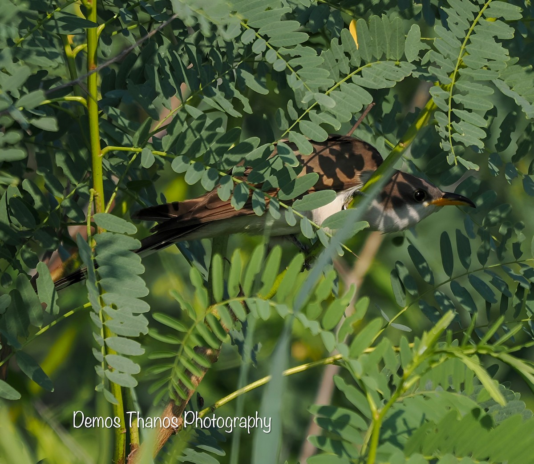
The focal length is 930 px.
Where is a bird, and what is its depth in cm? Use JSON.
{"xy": [333, 176], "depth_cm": 57.9}
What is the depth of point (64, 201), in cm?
42.6
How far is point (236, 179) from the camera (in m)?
0.412
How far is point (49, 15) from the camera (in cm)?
38.7
